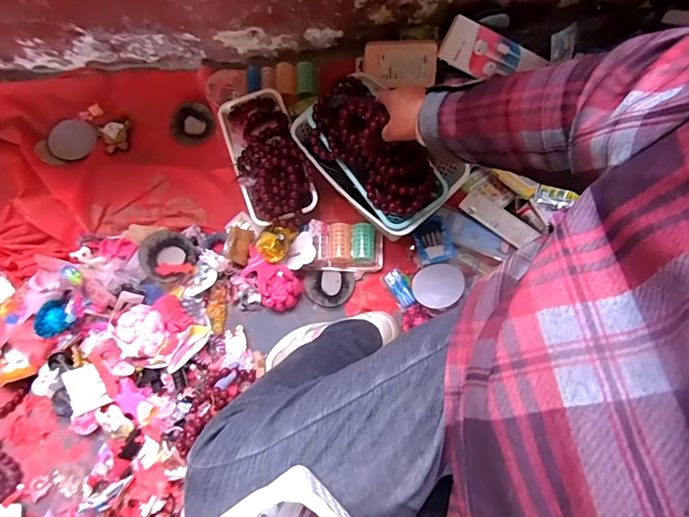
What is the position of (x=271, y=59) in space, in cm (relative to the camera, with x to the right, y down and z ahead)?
(-15.8, -42.9, 89.1)

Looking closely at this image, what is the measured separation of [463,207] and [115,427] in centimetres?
75.4

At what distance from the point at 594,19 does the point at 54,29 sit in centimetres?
102.8

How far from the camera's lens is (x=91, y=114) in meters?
0.872

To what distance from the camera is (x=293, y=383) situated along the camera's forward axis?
42.6cm

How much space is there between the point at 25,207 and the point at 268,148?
1.583ft

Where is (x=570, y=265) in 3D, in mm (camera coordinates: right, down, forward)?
(115, 4, 210)

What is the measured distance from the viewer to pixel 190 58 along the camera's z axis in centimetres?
88.1

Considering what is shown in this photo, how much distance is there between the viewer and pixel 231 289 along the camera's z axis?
786mm

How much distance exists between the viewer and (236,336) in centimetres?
76.6

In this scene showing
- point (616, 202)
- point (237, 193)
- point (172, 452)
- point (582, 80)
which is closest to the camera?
point (616, 202)

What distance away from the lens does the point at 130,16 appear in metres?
0.768

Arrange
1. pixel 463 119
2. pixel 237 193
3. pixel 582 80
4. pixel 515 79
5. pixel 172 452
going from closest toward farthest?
pixel 582 80 < pixel 515 79 < pixel 463 119 < pixel 172 452 < pixel 237 193

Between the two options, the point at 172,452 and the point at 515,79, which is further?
the point at 172,452

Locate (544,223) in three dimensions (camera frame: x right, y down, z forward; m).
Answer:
(0.359, -0.062, 0.739)

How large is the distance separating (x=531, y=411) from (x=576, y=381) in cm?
2.6

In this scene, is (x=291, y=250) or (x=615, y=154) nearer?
(x=615, y=154)

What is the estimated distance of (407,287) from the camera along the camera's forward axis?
2.534 feet

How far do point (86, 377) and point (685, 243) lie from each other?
0.838 meters

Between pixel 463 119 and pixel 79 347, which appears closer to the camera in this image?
pixel 463 119

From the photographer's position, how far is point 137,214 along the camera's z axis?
825mm

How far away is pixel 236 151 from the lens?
0.783 metres

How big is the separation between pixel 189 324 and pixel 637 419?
704 millimetres
